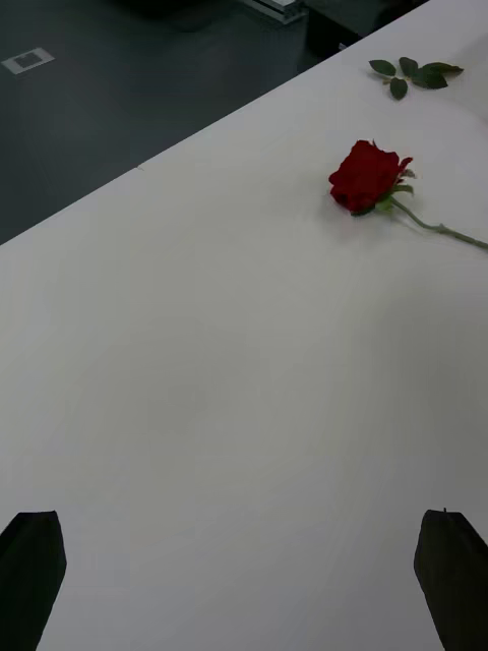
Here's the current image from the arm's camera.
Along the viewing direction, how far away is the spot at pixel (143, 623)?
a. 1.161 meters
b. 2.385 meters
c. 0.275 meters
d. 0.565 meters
c
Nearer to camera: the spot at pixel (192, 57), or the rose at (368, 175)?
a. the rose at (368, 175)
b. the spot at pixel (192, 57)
a
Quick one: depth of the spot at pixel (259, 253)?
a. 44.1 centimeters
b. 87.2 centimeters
a
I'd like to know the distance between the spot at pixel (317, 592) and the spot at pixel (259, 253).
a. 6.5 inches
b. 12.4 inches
b
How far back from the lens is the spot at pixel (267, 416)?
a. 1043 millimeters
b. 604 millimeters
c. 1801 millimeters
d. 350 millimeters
d
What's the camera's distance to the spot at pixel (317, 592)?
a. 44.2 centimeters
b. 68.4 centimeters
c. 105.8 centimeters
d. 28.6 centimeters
d
